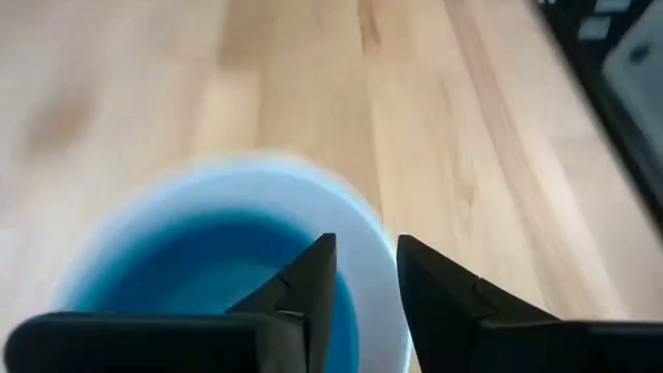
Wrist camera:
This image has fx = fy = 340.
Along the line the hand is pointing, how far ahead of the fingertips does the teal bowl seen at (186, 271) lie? 0.037 meters
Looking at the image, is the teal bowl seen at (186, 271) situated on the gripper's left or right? left
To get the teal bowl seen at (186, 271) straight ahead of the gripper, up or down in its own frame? down
